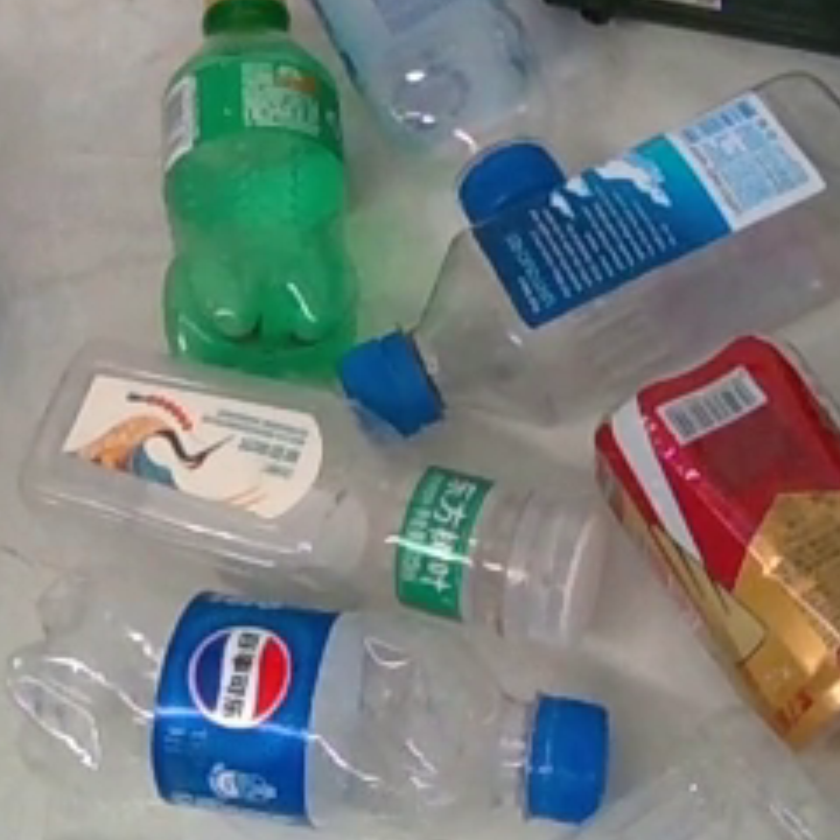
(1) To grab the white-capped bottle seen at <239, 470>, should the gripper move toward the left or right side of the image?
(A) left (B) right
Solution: (A) left
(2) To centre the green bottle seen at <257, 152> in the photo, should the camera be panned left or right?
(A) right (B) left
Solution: (B) left
